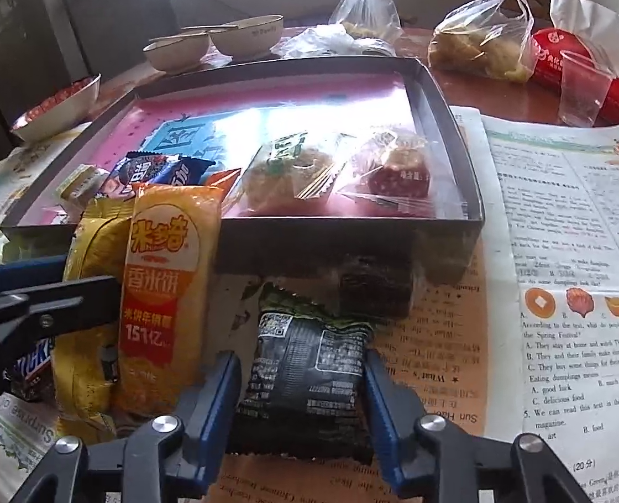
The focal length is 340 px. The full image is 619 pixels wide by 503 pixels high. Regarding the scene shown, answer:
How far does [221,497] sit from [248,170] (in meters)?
0.14

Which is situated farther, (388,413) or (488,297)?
(488,297)

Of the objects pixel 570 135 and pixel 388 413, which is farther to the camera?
pixel 570 135

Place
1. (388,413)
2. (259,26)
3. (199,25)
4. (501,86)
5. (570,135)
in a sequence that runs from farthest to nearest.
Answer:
(199,25) > (259,26) > (501,86) > (570,135) > (388,413)

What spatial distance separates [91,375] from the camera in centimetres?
11.4

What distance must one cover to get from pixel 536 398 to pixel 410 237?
0.09 metres

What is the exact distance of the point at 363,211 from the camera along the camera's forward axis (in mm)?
141

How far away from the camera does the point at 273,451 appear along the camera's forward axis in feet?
0.32

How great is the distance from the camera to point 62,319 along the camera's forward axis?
9.5cm

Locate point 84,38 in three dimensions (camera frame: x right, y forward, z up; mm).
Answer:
(-644, 680, 637)

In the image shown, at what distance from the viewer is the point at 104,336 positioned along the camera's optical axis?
0.392ft

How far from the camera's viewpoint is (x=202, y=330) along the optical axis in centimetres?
11.1

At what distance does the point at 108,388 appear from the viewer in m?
0.11

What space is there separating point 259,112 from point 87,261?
0.20m

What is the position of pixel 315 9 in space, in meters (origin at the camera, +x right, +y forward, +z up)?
(0.029, 1.055, 0.928)

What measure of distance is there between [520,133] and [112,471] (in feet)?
1.11

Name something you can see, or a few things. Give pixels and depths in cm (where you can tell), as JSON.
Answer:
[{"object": "tray", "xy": [347, 237], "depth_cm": 13.6}, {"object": "newspaper", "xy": [608, 271]}]

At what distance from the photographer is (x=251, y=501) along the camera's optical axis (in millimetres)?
97
